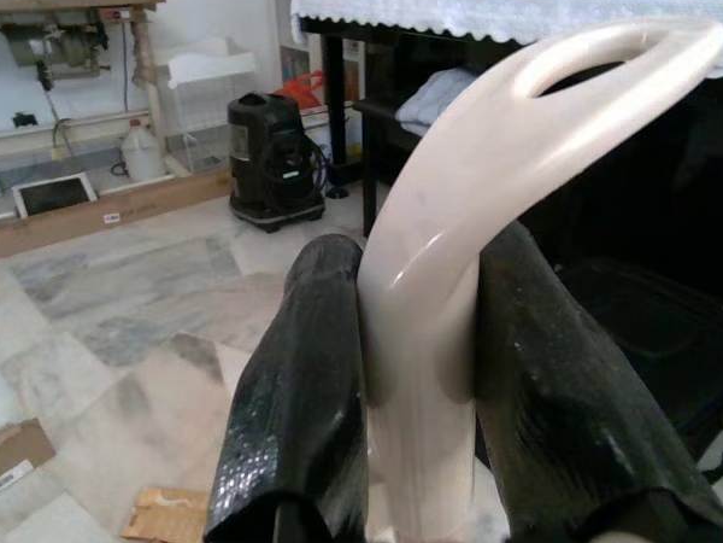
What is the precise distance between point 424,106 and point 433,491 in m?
1.126

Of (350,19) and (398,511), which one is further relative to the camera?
(350,19)

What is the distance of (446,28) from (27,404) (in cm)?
123.2

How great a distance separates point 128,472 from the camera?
35.92 inches

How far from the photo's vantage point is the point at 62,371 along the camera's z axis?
3.685ft

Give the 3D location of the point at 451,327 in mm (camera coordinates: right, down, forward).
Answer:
(13, 8, 71)

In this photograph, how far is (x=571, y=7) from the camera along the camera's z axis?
0.867 metres

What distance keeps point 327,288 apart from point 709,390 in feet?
3.166

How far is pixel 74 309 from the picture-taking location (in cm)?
131.3

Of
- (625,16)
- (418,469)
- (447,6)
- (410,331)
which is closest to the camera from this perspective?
(410,331)

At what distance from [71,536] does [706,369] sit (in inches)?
43.96

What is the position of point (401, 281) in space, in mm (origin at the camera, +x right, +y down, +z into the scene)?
(5, 1, 67)

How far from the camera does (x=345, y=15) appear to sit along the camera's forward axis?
133.4 cm

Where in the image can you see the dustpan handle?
[480,200]

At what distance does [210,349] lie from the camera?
1.181 metres

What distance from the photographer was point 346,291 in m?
0.072

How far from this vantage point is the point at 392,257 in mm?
68

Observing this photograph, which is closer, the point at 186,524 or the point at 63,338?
the point at 186,524
